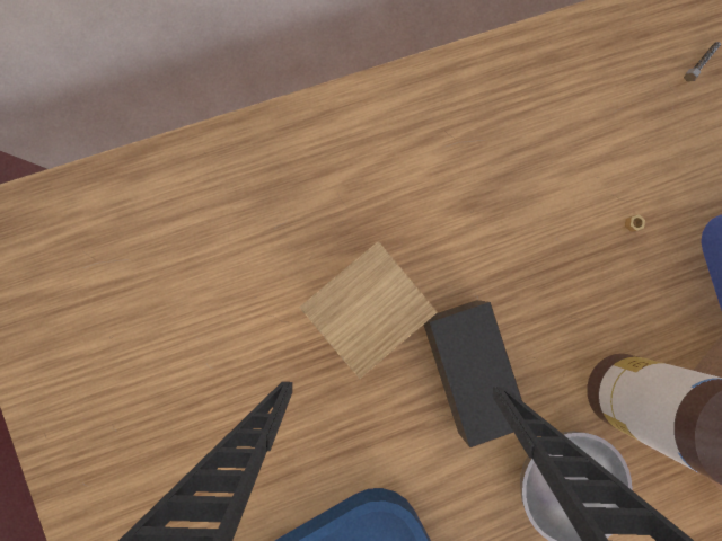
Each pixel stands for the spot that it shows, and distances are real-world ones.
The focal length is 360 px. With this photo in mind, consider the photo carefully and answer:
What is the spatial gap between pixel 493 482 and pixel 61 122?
1.827 feet

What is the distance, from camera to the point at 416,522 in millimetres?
288

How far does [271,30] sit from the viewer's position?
35.8 centimetres

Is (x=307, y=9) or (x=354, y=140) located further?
(x=307, y=9)

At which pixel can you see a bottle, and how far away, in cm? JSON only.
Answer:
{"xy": [662, 408], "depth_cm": 24.5}

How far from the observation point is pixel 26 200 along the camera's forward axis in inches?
11.56

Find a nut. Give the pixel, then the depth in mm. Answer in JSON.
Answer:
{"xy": [637, 220], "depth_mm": 322}

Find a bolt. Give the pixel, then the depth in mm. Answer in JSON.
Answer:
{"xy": [702, 62], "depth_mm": 325}

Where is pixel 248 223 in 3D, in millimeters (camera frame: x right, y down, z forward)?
(-95, -40, 304)

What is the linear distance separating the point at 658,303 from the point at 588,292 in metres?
0.066

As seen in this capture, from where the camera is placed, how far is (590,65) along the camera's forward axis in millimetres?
326

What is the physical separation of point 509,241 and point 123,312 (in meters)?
0.333

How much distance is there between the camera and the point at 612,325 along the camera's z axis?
321 millimetres

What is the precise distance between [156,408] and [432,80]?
0.365 meters

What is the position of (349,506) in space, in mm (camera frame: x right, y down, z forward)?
(-10, 191, 290)

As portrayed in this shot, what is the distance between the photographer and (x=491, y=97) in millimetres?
320

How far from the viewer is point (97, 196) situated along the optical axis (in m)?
0.297

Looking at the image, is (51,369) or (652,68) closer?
(51,369)

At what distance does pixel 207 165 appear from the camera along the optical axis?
11.93 inches

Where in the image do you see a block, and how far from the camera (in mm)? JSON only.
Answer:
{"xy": [368, 310], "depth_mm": 225}
